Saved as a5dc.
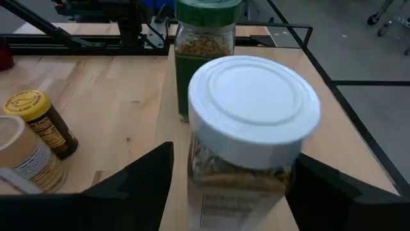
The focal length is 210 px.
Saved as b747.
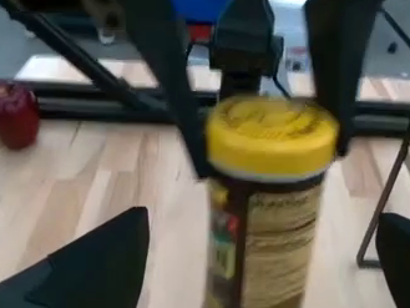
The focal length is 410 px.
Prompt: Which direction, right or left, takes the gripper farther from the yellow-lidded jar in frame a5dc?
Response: right

